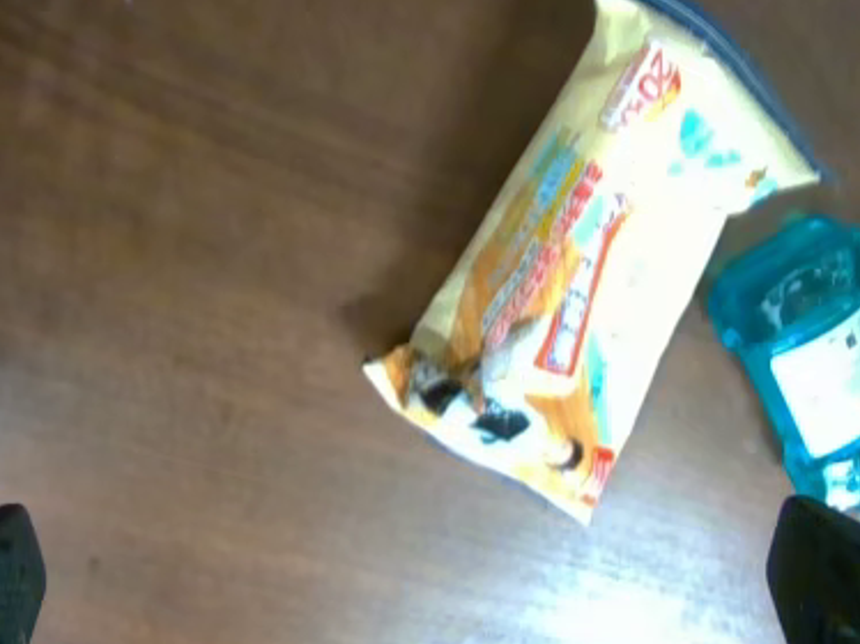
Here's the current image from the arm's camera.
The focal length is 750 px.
When the packet near (663, 150) and the blue bottle near (801, 320) are slid together sideways, which edge of the blue bottle near (801, 320) makes contact, left or right? Format: JSON
=> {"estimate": "left"}
In a mirror-image copy of this picture, where would the blue bottle near (801, 320) be relative to the packet near (663, 150): right or left? Format: JSON
=> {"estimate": "left"}
If someone viewed this photo upside down, would the blue bottle near (801, 320) look higher than the packet near (663, 150) to them? Format: JSON
=> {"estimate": "yes"}
